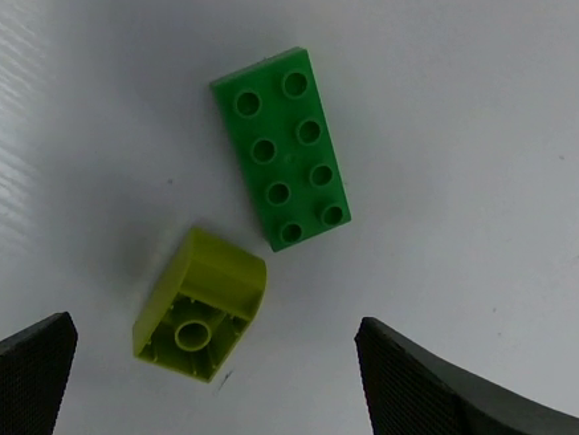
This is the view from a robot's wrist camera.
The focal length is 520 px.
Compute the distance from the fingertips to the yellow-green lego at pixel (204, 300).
1 inch.

